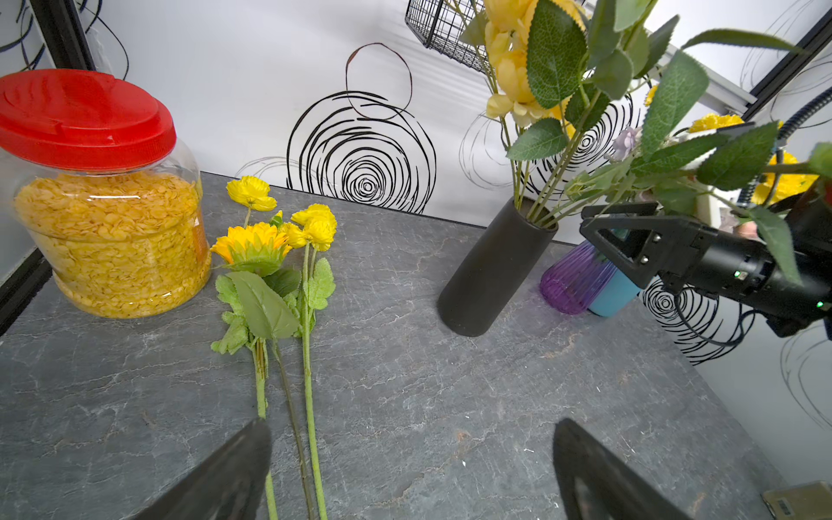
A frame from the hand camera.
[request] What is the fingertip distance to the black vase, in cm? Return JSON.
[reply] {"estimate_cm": 31}
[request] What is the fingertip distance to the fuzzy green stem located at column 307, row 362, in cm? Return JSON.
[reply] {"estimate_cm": 29}
